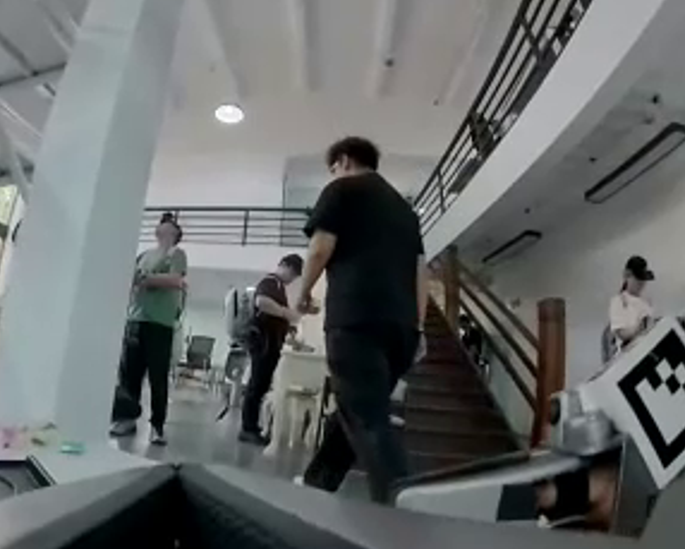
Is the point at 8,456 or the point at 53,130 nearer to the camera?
the point at 8,456

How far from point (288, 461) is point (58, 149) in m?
2.300

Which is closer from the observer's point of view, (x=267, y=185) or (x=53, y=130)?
(x=53, y=130)

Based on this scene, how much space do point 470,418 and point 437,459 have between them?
1.816 ft

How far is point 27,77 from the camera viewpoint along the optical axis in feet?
2.820

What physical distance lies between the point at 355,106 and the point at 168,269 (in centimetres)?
520.9

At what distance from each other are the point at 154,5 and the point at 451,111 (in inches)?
265.90

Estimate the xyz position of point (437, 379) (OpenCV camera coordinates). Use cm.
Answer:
(93.3, 97.9, 362.7)

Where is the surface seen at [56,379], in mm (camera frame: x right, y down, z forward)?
(-543, 219, 539)

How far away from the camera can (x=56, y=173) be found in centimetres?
64.2

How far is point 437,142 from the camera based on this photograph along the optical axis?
22.011 ft

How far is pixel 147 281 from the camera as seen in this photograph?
2251 millimetres

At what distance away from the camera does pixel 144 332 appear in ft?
7.300

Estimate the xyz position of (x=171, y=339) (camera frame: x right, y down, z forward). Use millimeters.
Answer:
(-1184, 473, 2351)

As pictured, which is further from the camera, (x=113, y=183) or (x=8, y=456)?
(x=113, y=183)

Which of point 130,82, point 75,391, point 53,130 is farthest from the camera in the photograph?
point 130,82

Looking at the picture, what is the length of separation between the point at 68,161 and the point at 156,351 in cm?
190.5

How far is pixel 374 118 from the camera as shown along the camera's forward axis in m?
6.490

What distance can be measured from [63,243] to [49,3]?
0.771m

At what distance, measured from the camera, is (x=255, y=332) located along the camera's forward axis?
281.7cm

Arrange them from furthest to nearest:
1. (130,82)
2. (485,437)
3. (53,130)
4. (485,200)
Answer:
(485,200) > (485,437) > (130,82) > (53,130)

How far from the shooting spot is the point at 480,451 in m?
2.891

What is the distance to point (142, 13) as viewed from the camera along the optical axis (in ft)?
2.639
